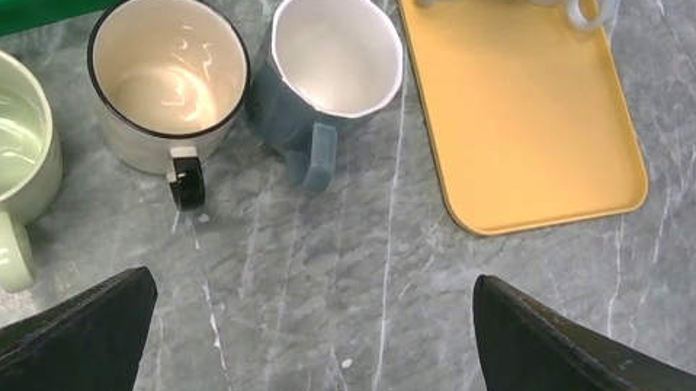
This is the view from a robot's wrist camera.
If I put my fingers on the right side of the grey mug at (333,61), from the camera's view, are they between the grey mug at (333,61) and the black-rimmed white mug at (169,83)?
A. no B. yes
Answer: A
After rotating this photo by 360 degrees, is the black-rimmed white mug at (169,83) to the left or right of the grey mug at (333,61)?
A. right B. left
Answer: B
